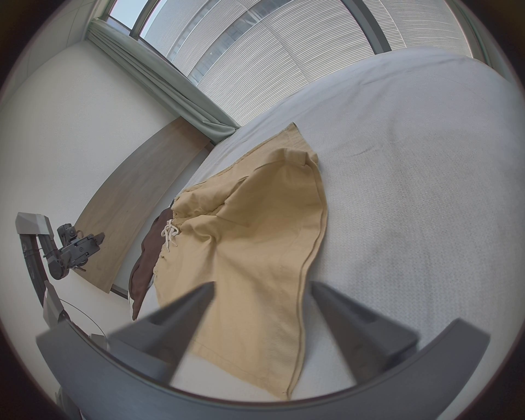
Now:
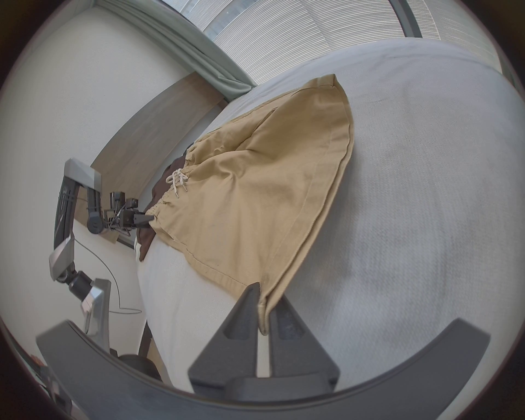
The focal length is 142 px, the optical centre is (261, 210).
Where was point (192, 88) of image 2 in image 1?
[178, 134]
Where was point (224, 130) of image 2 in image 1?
[198, 193]
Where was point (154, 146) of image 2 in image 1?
[144, 194]
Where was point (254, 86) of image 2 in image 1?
[238, 128]
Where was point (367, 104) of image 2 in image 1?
[347, 158]
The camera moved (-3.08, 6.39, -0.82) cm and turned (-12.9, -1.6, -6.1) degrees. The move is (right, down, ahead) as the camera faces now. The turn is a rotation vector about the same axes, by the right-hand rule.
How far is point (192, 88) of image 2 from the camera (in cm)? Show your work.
In image 1: (178, 134)
Lens distortion: too large to triangulate
Depth by eye ≈ 90.1 cm
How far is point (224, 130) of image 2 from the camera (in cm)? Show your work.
In image 1: (198, 193)
Lens distortion: too large to triangulate
Depth by eye ≈ 25.3 cm
